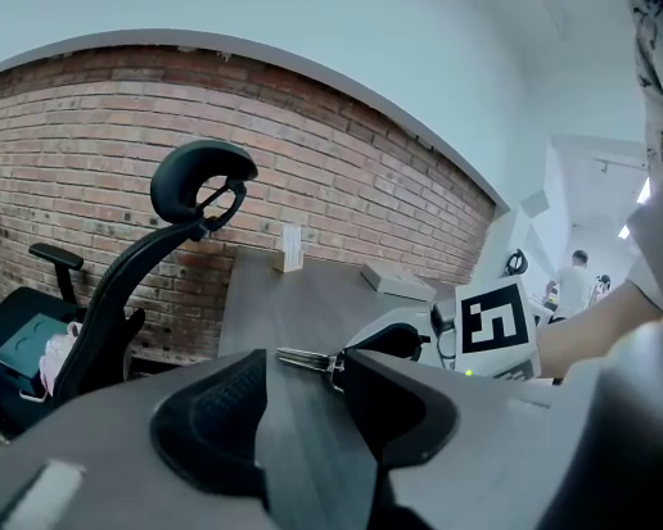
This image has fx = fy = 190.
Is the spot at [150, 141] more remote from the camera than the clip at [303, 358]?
yes

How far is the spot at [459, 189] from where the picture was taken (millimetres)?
1024 mm

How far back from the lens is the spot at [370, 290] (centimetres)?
62.3 cm

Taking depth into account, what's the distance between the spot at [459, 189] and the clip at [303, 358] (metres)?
1.262 m

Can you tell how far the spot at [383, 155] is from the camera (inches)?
30.1 in

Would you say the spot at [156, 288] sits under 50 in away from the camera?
yes

